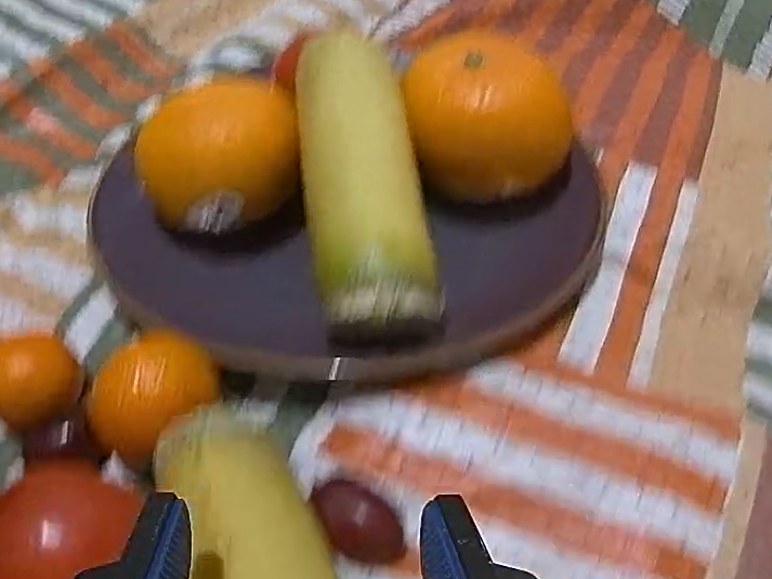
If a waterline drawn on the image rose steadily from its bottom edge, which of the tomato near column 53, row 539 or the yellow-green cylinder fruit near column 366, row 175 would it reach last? the yellow-green cylinder fruit
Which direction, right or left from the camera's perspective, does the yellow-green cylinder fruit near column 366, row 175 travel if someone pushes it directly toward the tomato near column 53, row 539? left
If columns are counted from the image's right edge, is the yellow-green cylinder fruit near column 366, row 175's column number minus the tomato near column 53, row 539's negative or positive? negative
